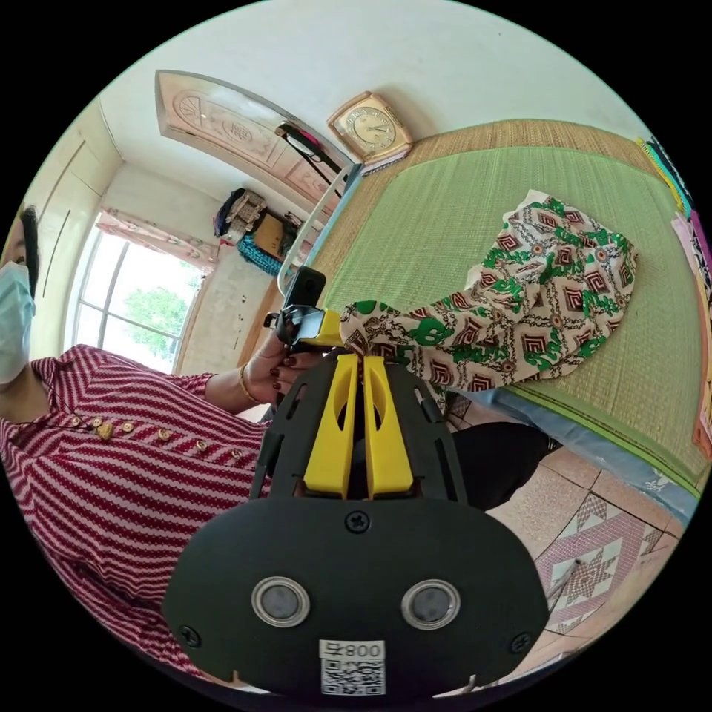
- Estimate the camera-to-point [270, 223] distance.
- 2.04 m.
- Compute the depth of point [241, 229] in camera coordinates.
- 1.78 m.
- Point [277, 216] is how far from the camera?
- 2.12 m.
